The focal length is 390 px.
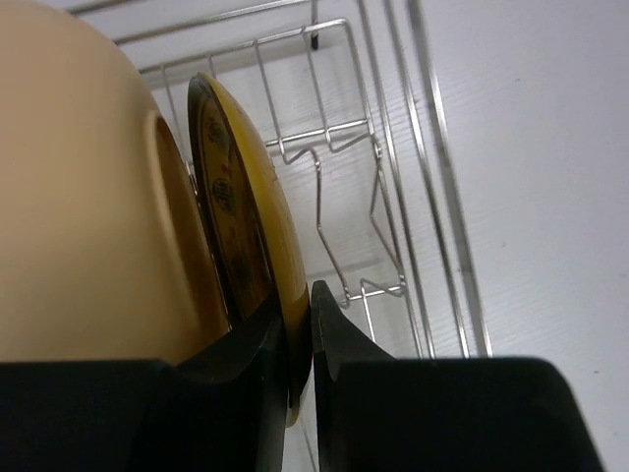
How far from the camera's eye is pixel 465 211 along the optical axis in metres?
0.266

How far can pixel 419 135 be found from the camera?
261 millimetres

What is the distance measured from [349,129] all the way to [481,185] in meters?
0.098

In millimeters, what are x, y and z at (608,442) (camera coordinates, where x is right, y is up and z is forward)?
(220, -154, 289)

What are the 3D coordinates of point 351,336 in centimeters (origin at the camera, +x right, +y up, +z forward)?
(0.8, -2.3, 9.0)

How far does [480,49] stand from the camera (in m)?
0.257

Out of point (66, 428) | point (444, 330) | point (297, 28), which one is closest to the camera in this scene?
point (66, 428)

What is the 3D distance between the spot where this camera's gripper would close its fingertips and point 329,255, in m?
0.118

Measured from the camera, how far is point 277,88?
25.3 centimetres

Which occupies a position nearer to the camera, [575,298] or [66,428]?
[66,428]

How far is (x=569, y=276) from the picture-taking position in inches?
10.79

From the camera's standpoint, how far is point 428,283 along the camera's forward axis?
270 mm

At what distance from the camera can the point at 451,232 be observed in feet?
0.873

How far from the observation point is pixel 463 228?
0.266 m

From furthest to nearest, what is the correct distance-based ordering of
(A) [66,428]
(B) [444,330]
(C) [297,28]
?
(B) [444,330]
(C) [297,28]
(A) [66,428]

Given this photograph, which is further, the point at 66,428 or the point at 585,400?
the point at 585,400

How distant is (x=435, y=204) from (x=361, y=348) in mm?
202

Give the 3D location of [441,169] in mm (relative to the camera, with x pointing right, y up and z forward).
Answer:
(85, 47, 264)

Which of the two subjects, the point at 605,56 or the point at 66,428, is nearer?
the point at 66,428

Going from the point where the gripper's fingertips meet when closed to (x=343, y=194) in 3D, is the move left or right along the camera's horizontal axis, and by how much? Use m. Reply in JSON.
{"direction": "right", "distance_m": 0.023}

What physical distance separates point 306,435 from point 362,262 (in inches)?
8.38

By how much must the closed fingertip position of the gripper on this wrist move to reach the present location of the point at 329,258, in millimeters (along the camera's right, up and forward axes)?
(14, 6, 117)

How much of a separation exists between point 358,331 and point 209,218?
12.0cm

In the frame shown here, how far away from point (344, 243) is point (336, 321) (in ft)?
0.545

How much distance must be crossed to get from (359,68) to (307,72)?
0.034 meters

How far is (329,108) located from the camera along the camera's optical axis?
25.5 cm

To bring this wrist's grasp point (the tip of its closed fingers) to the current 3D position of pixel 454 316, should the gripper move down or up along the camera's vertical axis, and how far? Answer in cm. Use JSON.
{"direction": "down", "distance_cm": 3.5}
